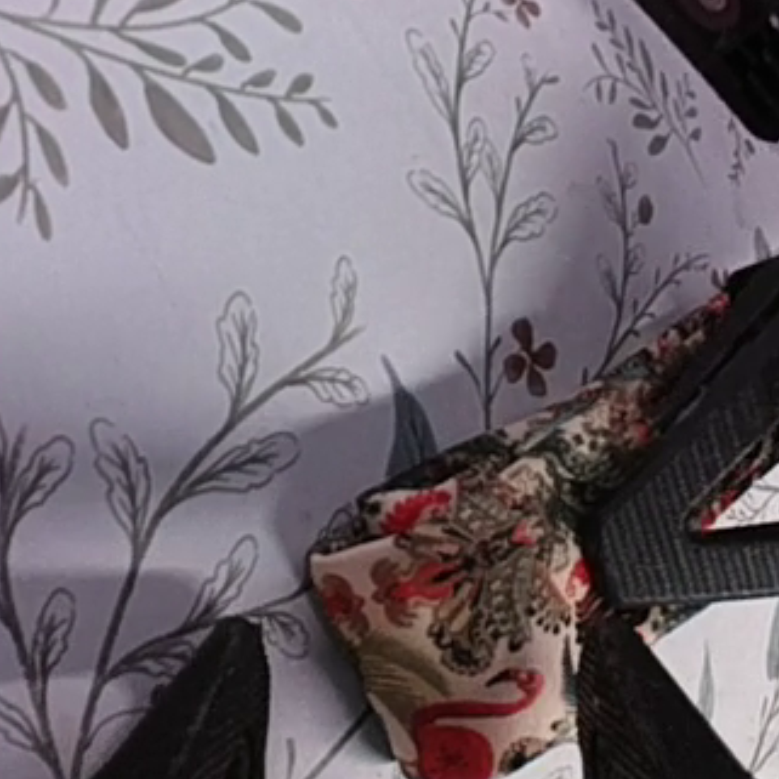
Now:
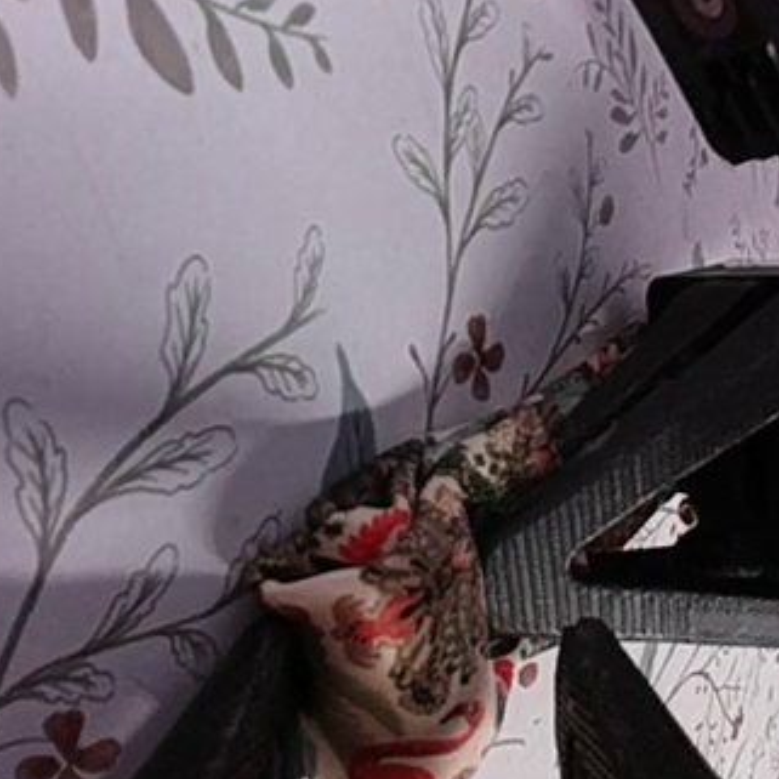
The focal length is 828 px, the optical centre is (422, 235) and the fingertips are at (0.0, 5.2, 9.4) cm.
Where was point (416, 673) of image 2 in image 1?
[455, 634]
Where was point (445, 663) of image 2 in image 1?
[490, 629]
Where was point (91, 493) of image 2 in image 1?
[172, 494]
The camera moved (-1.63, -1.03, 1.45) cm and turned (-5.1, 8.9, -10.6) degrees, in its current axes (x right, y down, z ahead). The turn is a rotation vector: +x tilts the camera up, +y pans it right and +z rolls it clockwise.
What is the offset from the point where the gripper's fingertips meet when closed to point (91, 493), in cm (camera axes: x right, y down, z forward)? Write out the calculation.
Same point in image 1: (172, 494)
Lens distortion: noticeable, but triangulation still works here
Corrected for the turn = (172, 494) rotated by (5.1, -8.9, 10.6) degrees = (-8, 365)
Parallax in y = 365 - 493 = -128 px
Pixels from centre = 365 - 235 = 130 px
Depth = (focal length * move down - pixels from centre * move ahead) / parallax = (828 * (-1.03) - 130 * 1.45) / (-128) = (-852.84 - 188.5) / (-128) = -1041.34 / (-128) = 8.1 cm
Right of the camera ≈ -3.6 cm
Down from the camera ≈ 2.8 cm
Offset = (right, down, depth) - fingertips = (-3.6, 2.8, 8.1) - (0.0, 5.2, 9.4) = (-3.6, -2.4, -1.3) cm
Would the fingertips close on that exact spot? no
